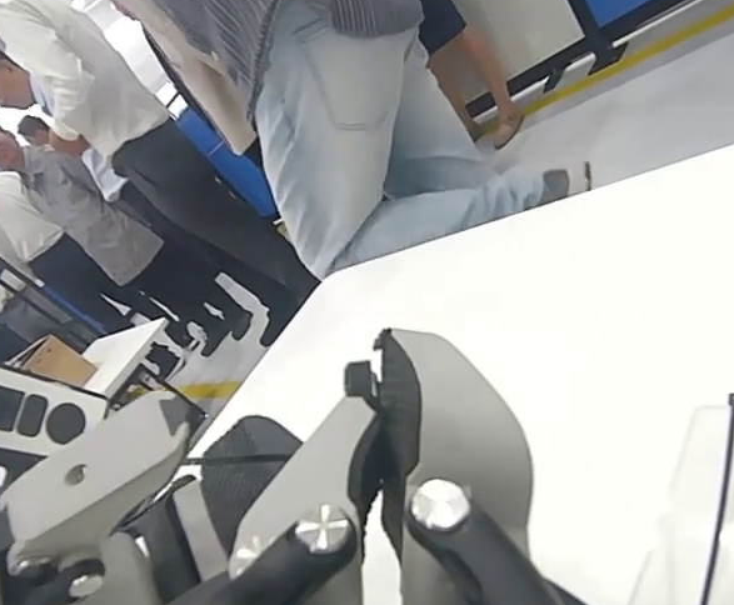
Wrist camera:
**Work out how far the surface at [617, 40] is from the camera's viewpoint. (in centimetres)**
about 222.2 centimetres

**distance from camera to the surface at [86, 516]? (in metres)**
about 0.138 metres

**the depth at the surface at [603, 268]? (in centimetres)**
about 37.6 centimetres

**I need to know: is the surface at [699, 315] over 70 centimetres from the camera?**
no

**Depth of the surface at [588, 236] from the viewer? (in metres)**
about 0.414 metres

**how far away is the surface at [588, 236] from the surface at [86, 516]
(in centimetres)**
about 37.5 centimetres

